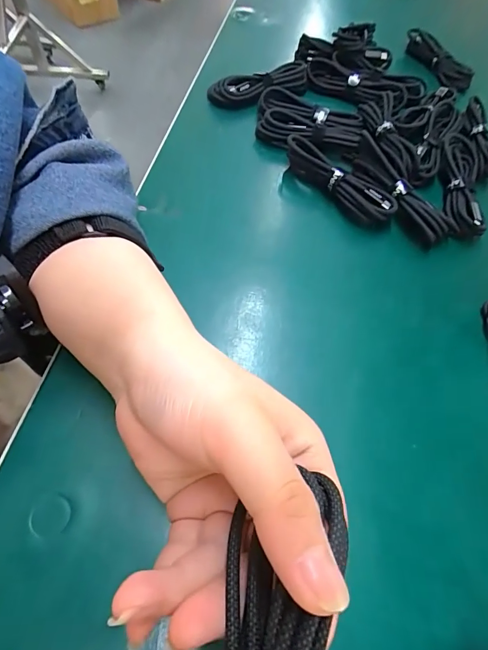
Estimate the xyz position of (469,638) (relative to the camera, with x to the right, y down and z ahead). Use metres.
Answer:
(0.112, 0.156, 0.181)

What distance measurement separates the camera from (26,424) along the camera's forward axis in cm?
22.2

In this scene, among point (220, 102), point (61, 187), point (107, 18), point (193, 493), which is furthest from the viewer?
point (107, 18)

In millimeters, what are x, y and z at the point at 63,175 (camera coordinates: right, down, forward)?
(-104, -86, 217)

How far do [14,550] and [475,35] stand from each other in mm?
1237

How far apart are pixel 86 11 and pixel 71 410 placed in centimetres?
259.8

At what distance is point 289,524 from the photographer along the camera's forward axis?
0.096 m

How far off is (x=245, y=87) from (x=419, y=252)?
252mm

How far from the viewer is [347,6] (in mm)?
678

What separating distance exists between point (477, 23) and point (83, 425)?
3.775 ft

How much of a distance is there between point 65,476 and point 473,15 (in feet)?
3.782

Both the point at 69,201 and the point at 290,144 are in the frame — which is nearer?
the point at 69,201

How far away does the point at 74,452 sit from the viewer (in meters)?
0.218

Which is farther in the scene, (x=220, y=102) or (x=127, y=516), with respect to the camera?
(x=220, y=102)

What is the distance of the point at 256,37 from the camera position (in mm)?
519

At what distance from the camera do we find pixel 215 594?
10.9 centimetres

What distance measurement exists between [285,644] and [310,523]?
0.029 metres

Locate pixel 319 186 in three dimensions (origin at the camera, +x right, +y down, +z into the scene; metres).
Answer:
(0.070, -0.127, 0.342)

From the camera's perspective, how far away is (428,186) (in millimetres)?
360

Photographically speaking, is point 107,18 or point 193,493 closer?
point 193,493

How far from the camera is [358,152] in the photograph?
0.351 m

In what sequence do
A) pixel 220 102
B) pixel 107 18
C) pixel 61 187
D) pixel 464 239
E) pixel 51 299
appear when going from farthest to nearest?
pixel 107 18, pixel 220 102, pixel 464 239, pixel 61 187, pixel 51 299

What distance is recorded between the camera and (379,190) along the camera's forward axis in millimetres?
323
